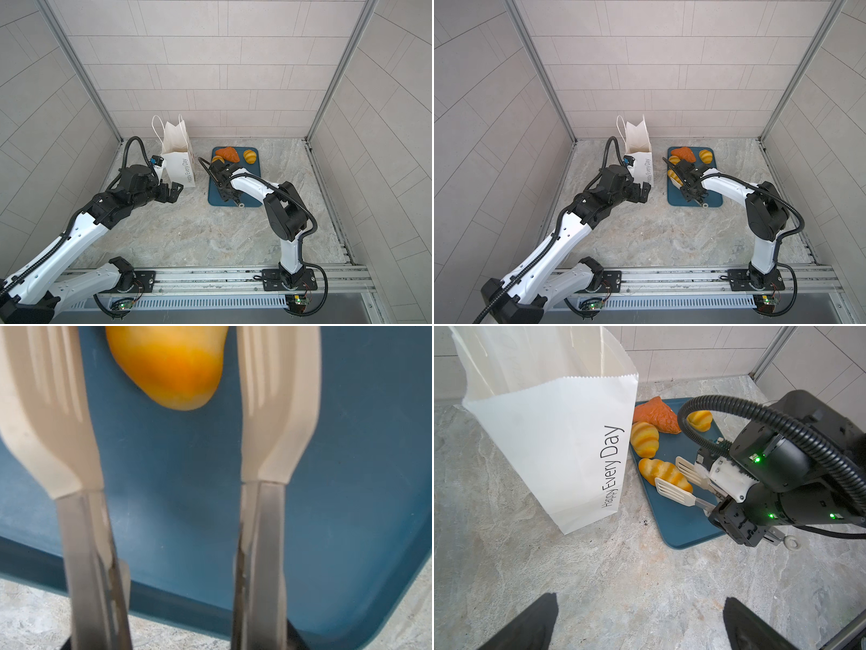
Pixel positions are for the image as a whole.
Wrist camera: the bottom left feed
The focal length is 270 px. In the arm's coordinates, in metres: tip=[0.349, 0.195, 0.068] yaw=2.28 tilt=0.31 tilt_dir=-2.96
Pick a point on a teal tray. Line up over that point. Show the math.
Teal tray: at (393, 399)
Going straight down, the gripper lands at: (160, 534)
Gap right in the picture ≈ 0.124 m
Gap up in the picture ≈ 0.065 m
Picture right, in the arm's axes = (cos(yaw), sin(yaw)) = (cos(2.28), sin(2.28)) = (-0.651, 0.759)
Picture up, in the arm's axes = (-sin(yaw), cos(yaw)) = (-0.759, -0.651)
Move = gap right × picture right + gap up × picture up = 0.124 × (-0.651, 0.759) + 0.065 × (-0.759, -0.651) = (-0.130, 0.052) m
New position = tip + move = (0.349, 0.195) + (-0.130, 0.052) = (0.219, 0.247) m
Distance to move = √((-0.130)² + 0.052²) = 0.140 m
Lined up already (within 0.02 m)? 0.140 ≥ 0.02, so no
